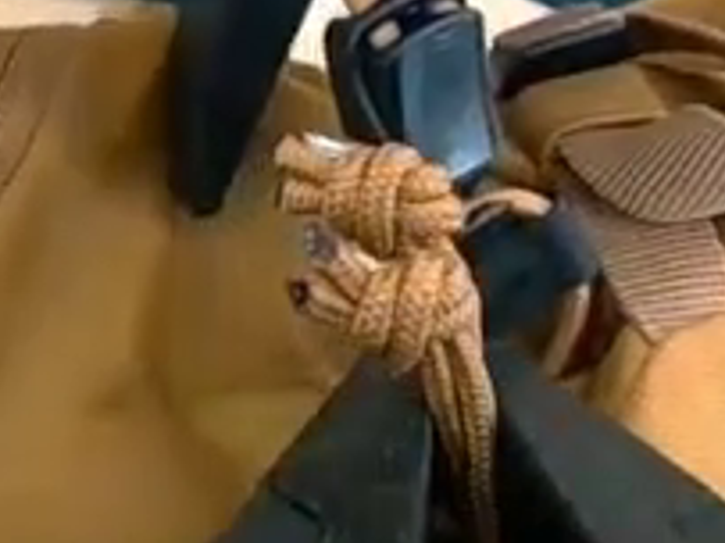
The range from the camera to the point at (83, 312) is 15.2 cm.
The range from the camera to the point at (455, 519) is 9.1 cm.
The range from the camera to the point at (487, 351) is 10.4 cm.
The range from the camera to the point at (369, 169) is 10.5 cm.
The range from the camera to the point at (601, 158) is 14.7 cm.
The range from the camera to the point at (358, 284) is 10.1 cm.
